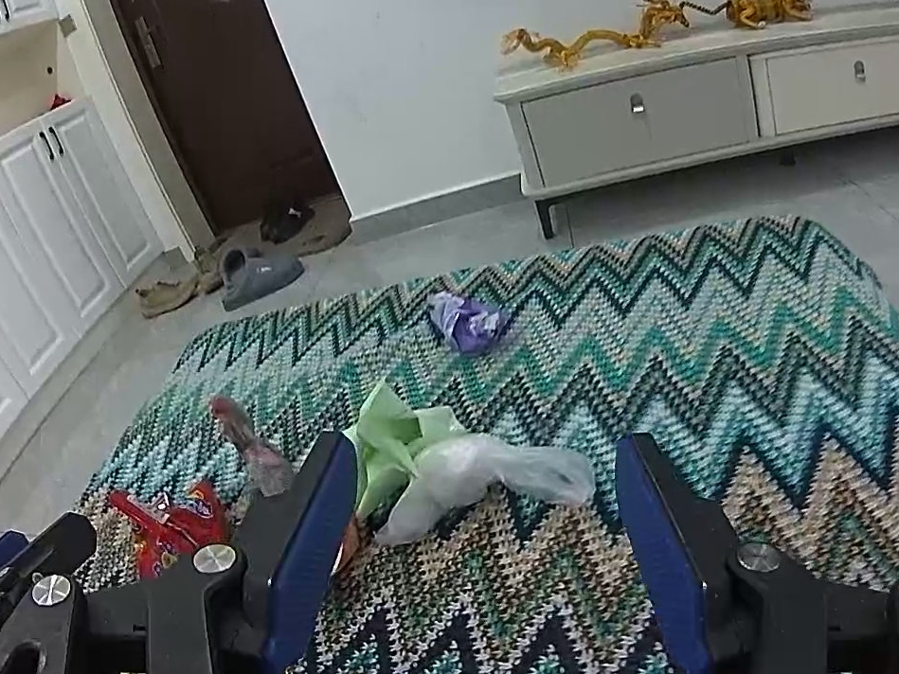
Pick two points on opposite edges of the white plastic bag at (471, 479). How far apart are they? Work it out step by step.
Physical size ≈ 9.0 cm
Edge pixels: (400, 495), (585, 455)
Size in pixels = √((585 − 400)² + (495 − 455)²) = 189 px
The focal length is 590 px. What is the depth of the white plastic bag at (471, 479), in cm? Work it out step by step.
Distance from the camera = focal length × physical size / size in pixels = 590 × 9.0 / 189 = 28.1 cm
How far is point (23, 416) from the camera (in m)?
1.486
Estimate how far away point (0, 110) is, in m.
1.672
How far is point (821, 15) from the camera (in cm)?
130.6
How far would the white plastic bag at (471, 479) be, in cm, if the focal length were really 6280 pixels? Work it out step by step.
Distance from the camera = focal length × physical size / size in pixels = 6280 × 9.0 / 189 = 299.0 cm
